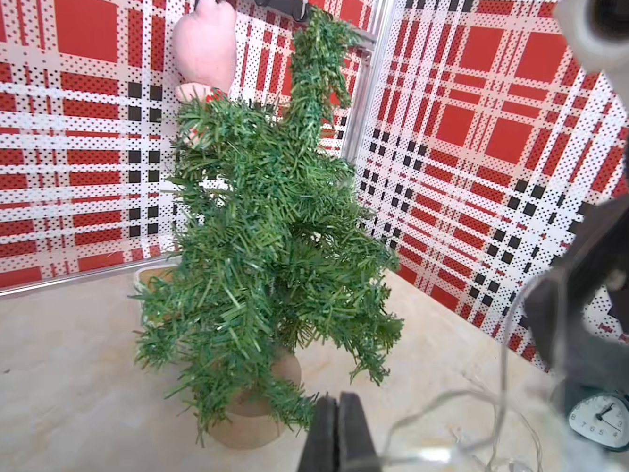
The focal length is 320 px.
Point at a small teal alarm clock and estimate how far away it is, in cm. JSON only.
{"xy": [599, 421], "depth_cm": 43.8}
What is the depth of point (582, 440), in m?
0.447
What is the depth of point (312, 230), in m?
0.283
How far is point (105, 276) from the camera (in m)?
0.535
